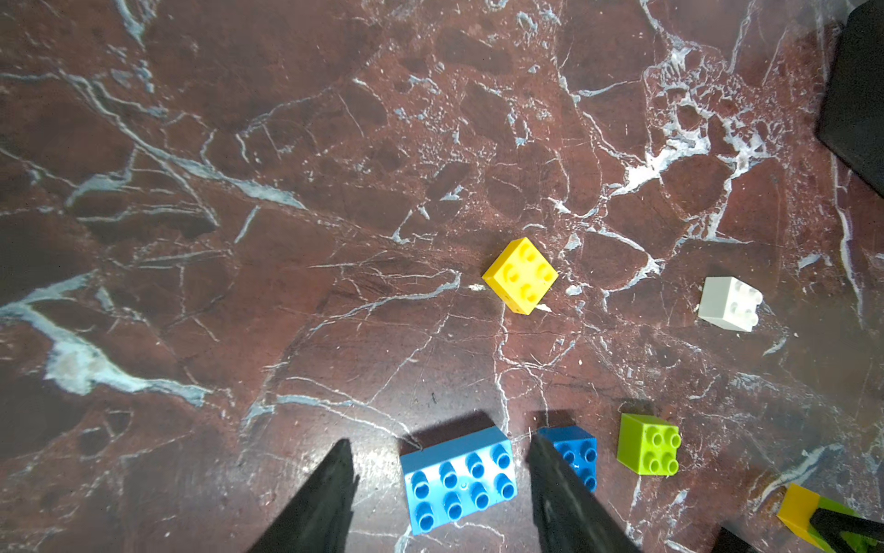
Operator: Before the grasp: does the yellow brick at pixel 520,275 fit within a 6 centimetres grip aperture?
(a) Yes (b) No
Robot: (a)
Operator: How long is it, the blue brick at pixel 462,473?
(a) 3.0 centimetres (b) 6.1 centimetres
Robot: (b)
